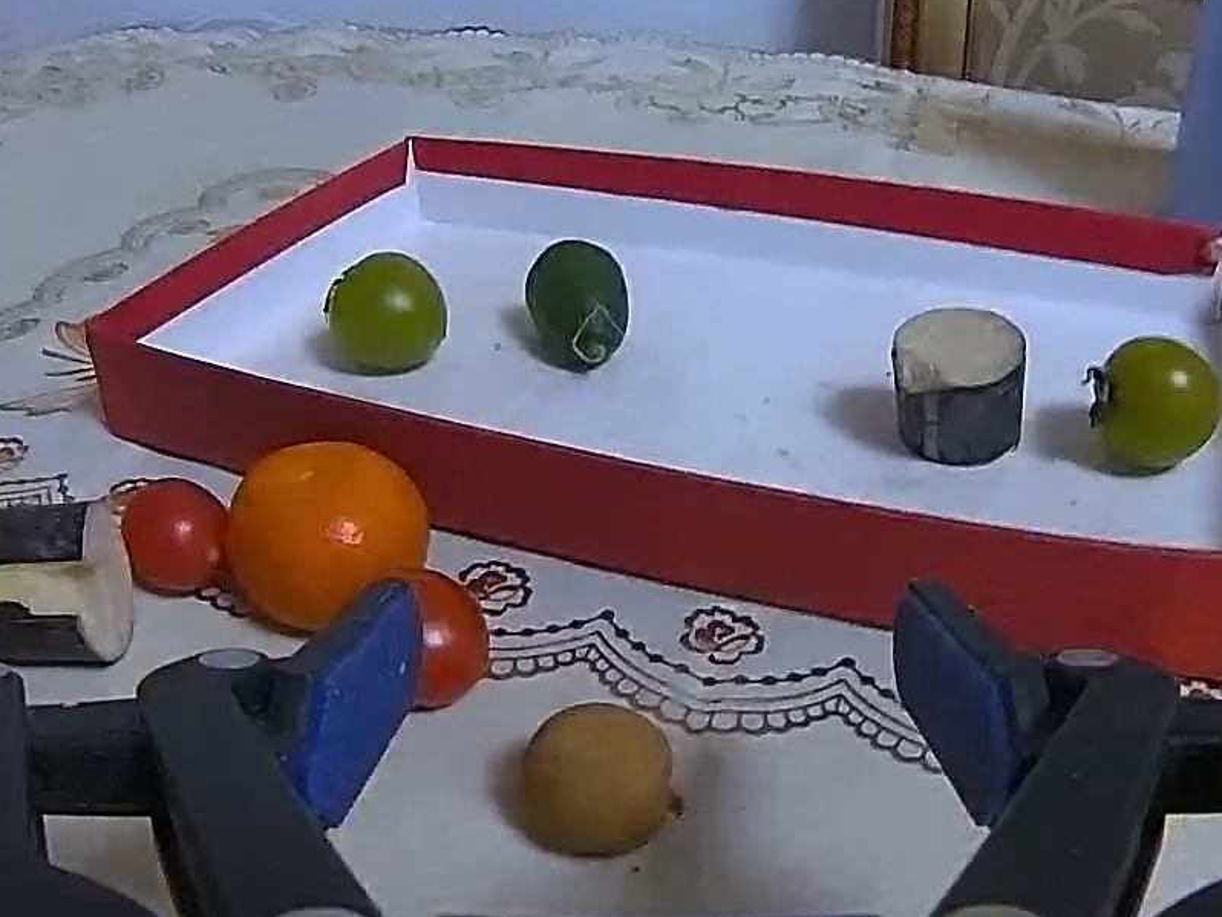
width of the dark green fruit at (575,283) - 1.2 inches
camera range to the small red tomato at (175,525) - 9.3 inches
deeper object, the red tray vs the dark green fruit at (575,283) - the dark green fruit
